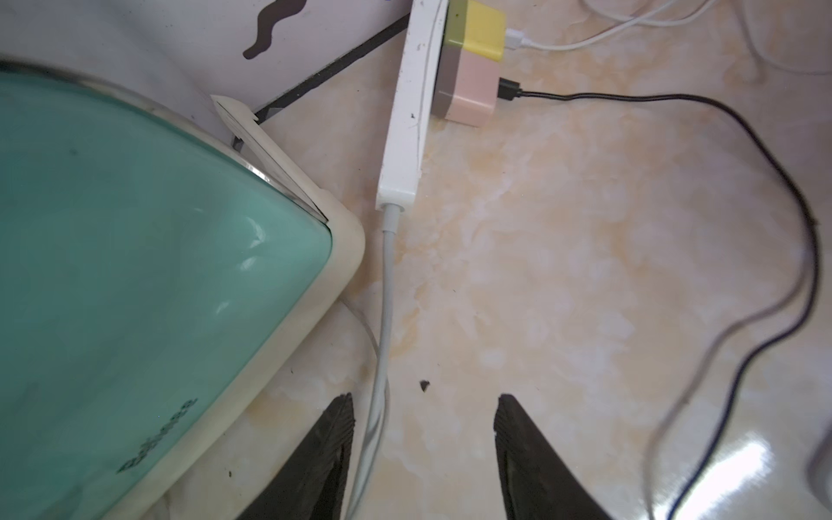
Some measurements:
Say the move that gets the fingers lined up with the yellow adapter seen at (482, 28). 46 mm right, 127 mm up
gap between jaw tips and the pink adapter seen at (471, 89)? 194 mm
Does the end effector need a leftward or rightward shift to align with the mint toaster seen at (135, 270)? left
I'd like to know the vertical offset, gripper frame, from my fingers' line to the white power strip seen at (407, 117). 74 mm up
How far ahead, along the approach direction, is the mint toaster seen at (135, 270) from the gripper fingers? 16 mm
